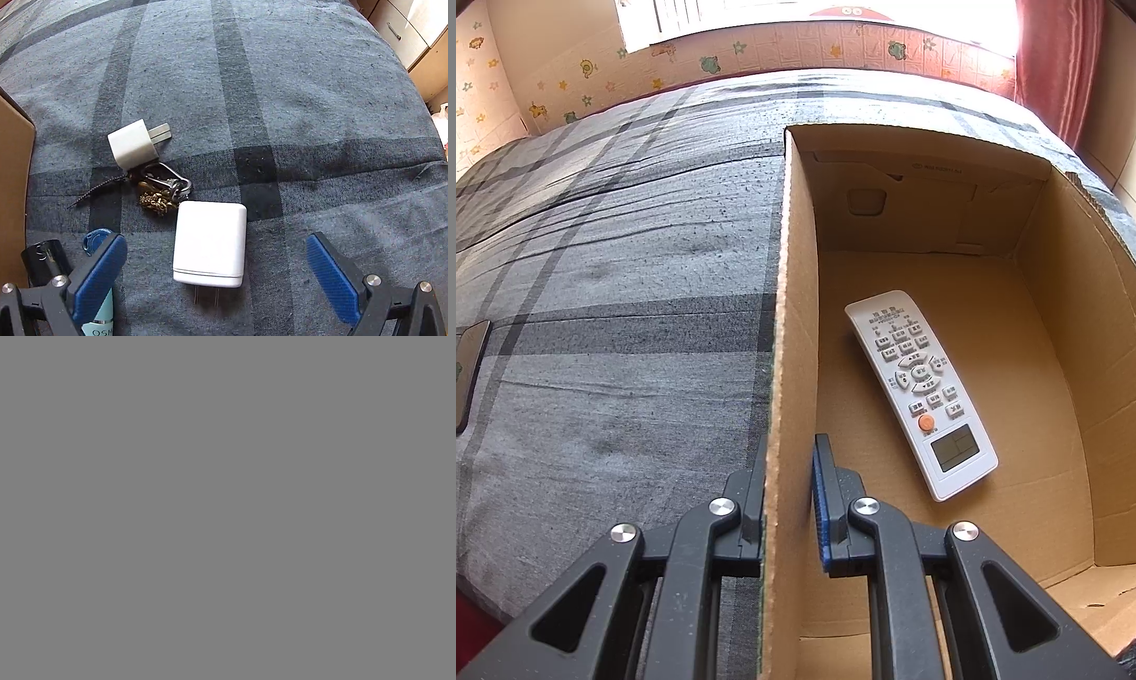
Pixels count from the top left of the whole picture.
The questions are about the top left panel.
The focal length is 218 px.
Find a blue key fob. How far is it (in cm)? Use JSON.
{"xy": [95, 238], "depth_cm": 13.3}
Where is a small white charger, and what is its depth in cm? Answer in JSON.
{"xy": [133, 144], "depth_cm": 13.9}
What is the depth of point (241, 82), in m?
0.176
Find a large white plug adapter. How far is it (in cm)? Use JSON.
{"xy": [208, 249], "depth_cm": 11.8}
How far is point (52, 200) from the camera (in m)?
0.144
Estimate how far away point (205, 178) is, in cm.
15.0
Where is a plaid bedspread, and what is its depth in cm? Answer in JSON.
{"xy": [257, 85], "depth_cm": 17.5}
